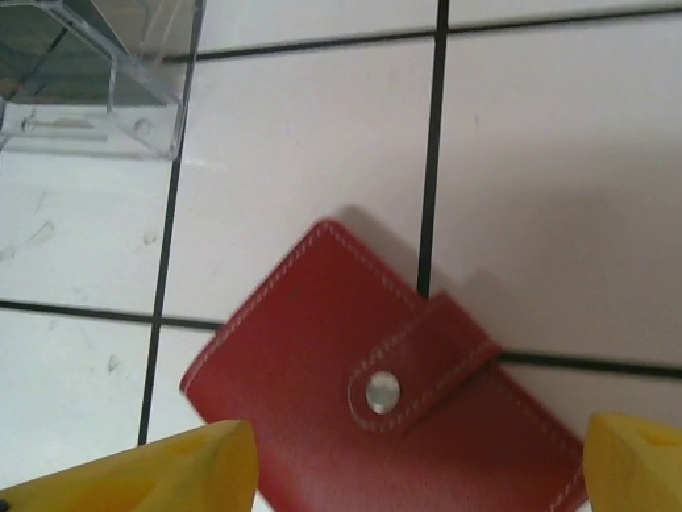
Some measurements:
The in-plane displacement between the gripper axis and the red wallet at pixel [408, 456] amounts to 0.2 centimeters left and 3.7 centimeters down.
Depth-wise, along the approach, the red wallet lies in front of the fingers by 3.1 centimeters.
